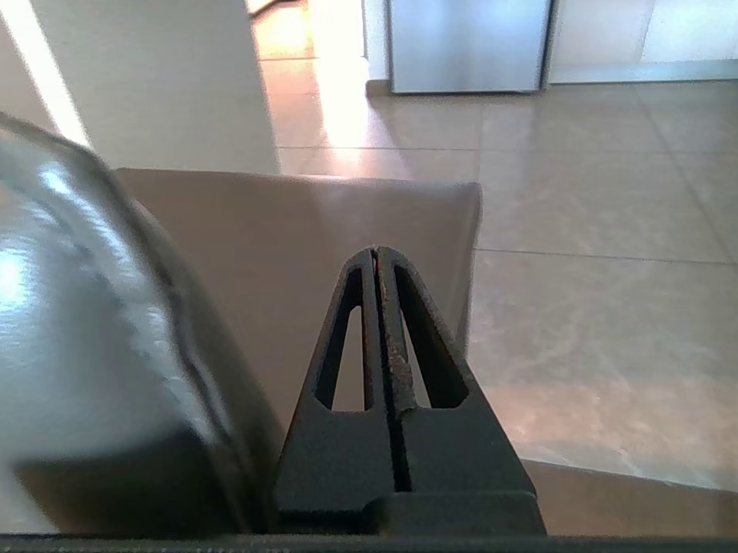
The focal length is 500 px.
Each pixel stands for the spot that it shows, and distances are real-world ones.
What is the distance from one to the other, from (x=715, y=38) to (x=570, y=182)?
0.972m

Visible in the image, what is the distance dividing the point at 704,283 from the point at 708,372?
10.71 inches

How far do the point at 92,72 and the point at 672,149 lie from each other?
167.8cm

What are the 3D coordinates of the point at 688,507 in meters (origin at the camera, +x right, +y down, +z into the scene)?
(0.482, 0.350, 0.771)

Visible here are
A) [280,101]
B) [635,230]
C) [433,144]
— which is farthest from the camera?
[280,101]

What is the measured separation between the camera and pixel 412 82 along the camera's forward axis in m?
2.112

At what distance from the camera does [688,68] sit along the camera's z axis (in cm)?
197.6

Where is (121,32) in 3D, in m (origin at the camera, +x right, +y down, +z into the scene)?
(-0.351, -0.345, 0.669)

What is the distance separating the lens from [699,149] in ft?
5.319

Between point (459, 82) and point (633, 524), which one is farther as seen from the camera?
point (459, 82)

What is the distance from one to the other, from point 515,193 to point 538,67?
0.793 m

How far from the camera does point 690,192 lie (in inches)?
56.68

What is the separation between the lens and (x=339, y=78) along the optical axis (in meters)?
2.403

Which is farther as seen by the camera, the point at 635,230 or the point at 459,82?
the point at 459,82

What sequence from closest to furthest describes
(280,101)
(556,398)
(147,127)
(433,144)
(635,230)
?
1. (147,127)
2. (556,398)
3. (635,230)
4. (433,144)
5. (280,101)

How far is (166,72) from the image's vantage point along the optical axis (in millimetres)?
776

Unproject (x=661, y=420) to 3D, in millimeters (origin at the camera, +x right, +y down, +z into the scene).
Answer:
(507, 252, 886)

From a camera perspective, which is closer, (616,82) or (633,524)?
(633,524)

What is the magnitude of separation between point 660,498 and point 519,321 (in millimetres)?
413

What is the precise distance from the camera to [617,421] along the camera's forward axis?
0.887 metres

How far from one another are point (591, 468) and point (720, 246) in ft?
2.475

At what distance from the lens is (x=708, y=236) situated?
1281 mm

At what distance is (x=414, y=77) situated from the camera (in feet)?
6.880
